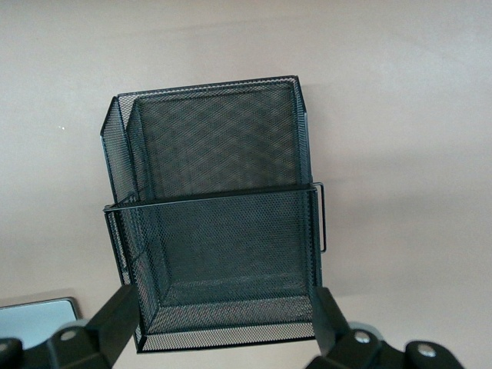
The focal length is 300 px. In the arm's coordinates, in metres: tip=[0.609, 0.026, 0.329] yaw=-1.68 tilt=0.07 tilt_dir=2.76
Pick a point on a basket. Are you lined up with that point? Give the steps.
Basket: at (212, 218)
Going straight down, the gripper lands at: (243, 184)
Error right in the image ≈ -0.052 m
Error up in the image ≈ -0.058 m
Image right, in the arm's axes = (cos(yaw), sin(yaw)) = (cos(-1.68), sin(-1.68)) = (-0.109, -0.994)
Image up, in the arm's axes = (-sin(yaw), cos(yaw)) = (0.994, -0.109)
Move = error right * image right + error up * image up = -0.052 * (-0.109, -0.994) + (-0.058) * (0.994, -0.109) = (-0.052, 0.058) m
Target = tip + move = (0.609, 0.026) + (-0.052, 0.058) = (0.557, 0.084) m
Length of the move = sqrt((-0.052)^2 + 0.058^2) = 0.078 m
Lined up (within 0.02 m)? 0.078 >= 0.02, so no
